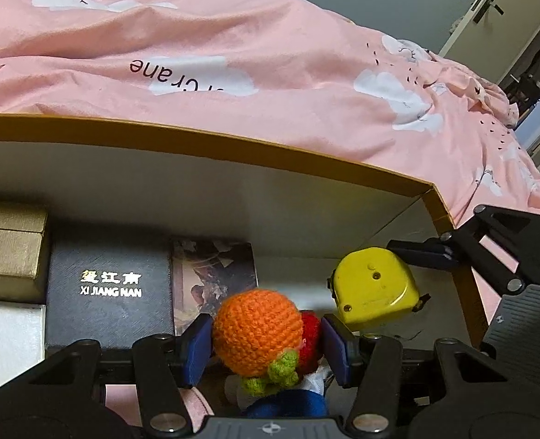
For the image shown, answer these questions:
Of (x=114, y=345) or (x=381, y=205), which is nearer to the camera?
(x=114, y=345)

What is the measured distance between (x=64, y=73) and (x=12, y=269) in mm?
227

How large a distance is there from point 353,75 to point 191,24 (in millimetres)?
260

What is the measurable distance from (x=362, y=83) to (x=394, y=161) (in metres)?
0.163

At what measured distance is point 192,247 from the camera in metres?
0.222

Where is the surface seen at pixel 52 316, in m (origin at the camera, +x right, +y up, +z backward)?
(-0.115, -0.050, -0.151)

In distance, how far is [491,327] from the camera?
0.125 metres

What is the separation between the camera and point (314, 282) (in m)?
0.271

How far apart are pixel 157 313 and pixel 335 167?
128mm

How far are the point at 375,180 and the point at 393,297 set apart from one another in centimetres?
7.3

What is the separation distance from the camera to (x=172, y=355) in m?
0.098

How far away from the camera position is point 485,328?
0.168 meters

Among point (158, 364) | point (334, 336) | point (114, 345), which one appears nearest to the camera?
point (158, 364)

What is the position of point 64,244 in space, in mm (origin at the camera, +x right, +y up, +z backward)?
(-119, -13, -175)

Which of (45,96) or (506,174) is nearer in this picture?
(45,96)

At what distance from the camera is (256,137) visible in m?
0.308

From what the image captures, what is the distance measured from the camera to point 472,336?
175 millimetres

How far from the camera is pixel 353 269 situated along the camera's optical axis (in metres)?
0.214

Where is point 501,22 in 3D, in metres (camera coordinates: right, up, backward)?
(1.369, 1.201, -1.456)

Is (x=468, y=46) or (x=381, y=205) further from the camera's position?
(x=468, y=46)

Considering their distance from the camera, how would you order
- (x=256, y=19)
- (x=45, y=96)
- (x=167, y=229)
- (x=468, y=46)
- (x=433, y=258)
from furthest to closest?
(x=468, y=46)
(x=256, y=19)
(x=45, y=96)
(x=167, y=229)
(x=433, y=258)

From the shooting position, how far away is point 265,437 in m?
0.055

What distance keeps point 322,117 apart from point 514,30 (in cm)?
218.8
